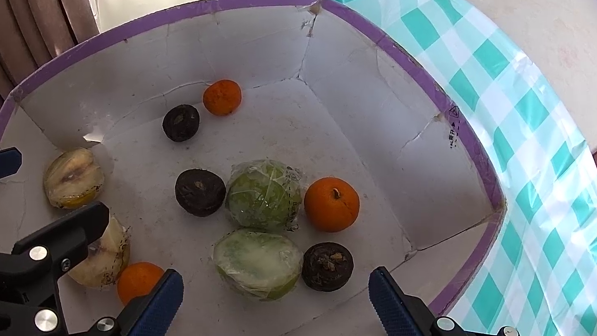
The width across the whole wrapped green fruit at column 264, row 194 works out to 5.8 centimeters.
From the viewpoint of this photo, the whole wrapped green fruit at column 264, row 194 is 18.2 centimeters away.
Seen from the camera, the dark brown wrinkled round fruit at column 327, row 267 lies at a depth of 18.4 centimeters.
